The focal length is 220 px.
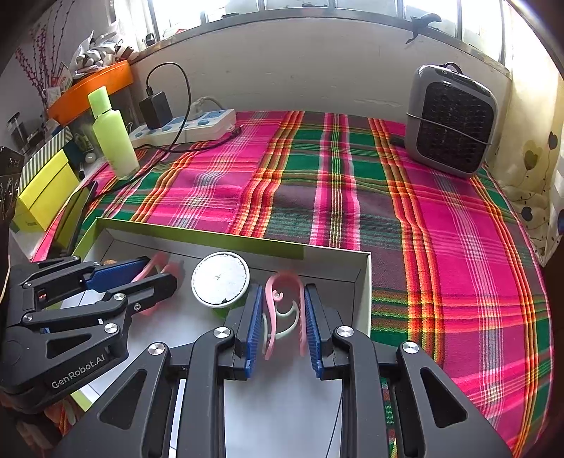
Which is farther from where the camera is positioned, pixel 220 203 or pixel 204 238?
pixel 220 203

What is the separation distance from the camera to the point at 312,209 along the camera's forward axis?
182 mm

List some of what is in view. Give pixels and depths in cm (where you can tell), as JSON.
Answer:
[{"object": "grey heater", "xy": [451, 120]}, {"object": "green bottle", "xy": [113, 136], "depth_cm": 21.5}]

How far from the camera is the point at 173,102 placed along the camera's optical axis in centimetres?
43.1

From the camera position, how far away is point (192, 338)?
12.3 centimetres

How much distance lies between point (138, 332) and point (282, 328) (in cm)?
10.9

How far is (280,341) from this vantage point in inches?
4.66

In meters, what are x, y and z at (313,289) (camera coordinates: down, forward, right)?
(0.028, 0.112, 0.018)

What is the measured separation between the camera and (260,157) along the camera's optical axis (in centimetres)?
24.8

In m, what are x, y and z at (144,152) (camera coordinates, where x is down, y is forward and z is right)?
(-0.150, 0.313, -0.243)

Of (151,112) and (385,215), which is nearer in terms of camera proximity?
(385,215)

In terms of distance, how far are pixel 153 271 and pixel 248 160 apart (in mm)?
166

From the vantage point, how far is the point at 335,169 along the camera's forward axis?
221 mm

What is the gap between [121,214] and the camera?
209 mm

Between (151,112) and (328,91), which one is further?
(328,91)

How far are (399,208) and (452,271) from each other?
0.252 feet

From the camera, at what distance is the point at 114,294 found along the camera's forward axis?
0.095 m

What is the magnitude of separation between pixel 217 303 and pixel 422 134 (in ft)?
0.868
